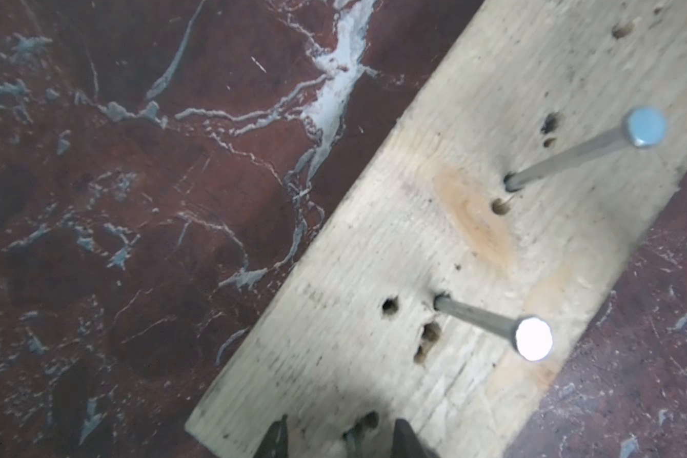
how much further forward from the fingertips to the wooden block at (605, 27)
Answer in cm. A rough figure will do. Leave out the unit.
6
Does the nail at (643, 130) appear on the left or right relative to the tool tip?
right
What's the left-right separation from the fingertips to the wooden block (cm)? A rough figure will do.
8 right
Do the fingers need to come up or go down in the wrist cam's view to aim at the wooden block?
up
